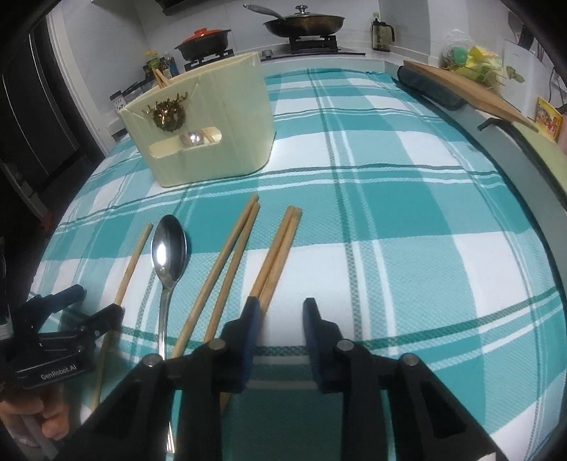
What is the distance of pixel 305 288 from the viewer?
0.147 m

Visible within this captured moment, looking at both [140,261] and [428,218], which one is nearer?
[428,218]

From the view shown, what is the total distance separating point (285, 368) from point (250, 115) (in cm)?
21.8

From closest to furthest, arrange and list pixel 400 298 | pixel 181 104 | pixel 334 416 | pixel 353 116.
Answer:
pixel 334 416
pixel 400 298
pixel 181 104
pixel 353 116

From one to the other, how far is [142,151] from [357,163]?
0.250 m

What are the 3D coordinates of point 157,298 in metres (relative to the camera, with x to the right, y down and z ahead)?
(-0.104, 0.045, 0.161)

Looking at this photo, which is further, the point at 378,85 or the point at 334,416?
the point at 378,85

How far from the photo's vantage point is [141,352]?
0.438ft

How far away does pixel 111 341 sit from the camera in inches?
5.51

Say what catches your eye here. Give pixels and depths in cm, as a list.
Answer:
- holder (213, 116): 17.2 cm

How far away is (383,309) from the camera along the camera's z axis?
12.7 cm

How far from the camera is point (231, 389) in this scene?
6.3 cm

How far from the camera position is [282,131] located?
0.280m

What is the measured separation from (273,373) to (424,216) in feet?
0.571

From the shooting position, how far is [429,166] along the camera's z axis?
7.72 inches

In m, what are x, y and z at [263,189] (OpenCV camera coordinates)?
(-0.017, -0.056, 0.212)

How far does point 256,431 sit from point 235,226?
159mm

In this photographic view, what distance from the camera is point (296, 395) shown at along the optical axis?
0.107 metres
